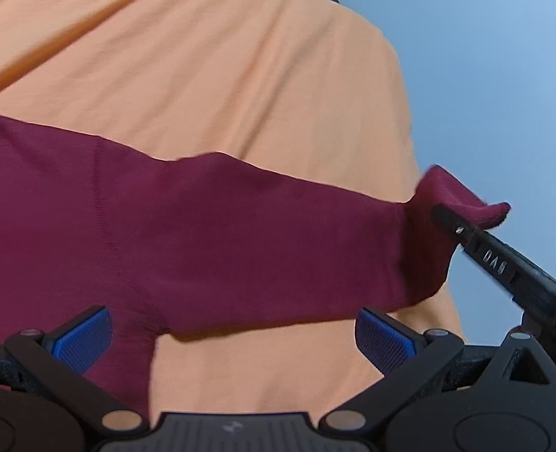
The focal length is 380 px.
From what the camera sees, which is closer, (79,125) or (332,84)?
(79,125)

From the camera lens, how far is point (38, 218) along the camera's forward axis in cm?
25.5

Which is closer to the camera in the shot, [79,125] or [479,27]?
[79,125]

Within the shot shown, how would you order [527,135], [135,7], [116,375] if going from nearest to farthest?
1. [116,375]
2. [135,7]
3. [527,135]

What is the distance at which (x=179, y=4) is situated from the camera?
0.409 metres

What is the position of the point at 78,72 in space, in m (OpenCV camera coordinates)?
(-0.198, -0.157, 0.328)

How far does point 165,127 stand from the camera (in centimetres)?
35.3

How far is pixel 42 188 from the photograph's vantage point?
264 mm

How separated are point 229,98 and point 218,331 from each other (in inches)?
9.56

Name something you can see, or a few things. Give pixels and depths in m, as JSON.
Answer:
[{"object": "pale floor", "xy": [514, 41], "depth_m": 1.055}, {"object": "orange bedsheet", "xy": [128, 31], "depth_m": 0.367}]

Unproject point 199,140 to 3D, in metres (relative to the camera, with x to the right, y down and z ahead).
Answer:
(-0.075, -0.083, 0.362)

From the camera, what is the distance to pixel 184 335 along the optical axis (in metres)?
0.285

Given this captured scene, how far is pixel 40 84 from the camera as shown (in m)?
0.305

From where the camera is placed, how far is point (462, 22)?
1.248 metres

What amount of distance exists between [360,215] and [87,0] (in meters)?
0.395

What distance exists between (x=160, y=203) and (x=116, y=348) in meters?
0.123

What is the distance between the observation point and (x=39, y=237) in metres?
0.251

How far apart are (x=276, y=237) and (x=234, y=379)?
12.6 cm
